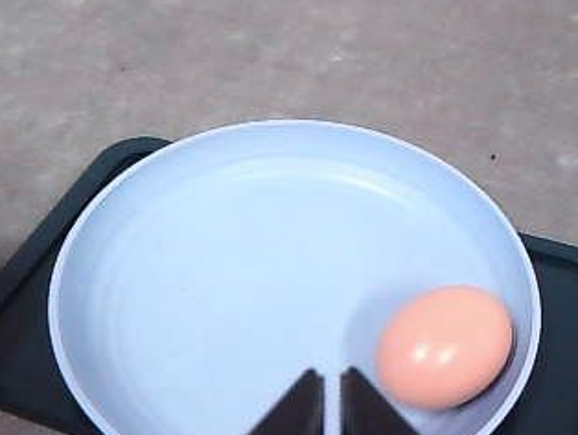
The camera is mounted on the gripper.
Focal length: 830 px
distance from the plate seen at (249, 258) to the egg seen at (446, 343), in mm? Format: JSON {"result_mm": 109}
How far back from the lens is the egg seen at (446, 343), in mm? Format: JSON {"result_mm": 310}
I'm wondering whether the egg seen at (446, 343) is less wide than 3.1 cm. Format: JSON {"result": false}
